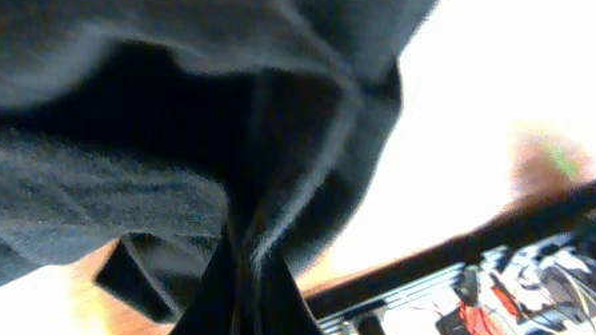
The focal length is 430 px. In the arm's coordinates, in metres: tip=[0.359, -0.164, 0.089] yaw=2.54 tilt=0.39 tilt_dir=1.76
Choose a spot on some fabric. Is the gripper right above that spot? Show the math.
Fabric: at (112, 76)
Where the gripper would land: (192, 70)
Error right in the picture ≈ -0.025 m
Error up in the picture ≈ 0.003 m
Picture right, in the arm's axes = (cos(yaw), sin(yaw)) = (cos(2.54), sin(2.54)) = (-0.824, 0.566)
Picture up, in the arm's axes = (-sin(yaw), cos(yaw)) = (-0.566, -0.824)
Move = error right × picture right + error up × picture up = -0.025 × (-0.824, 0.566) + 0.003 × (-0.566, -0.824) = (0.019, -0.017) m
Goal = tip + move = (0.359, -0.164) + (0.019, -0.017) = (0.378, -0.181) m
Distance to move = √(0.019² + (-0.017)²) = 0.025 m
Lined up (within 0.02 m)? 0.025 ≥ 0.02, so no
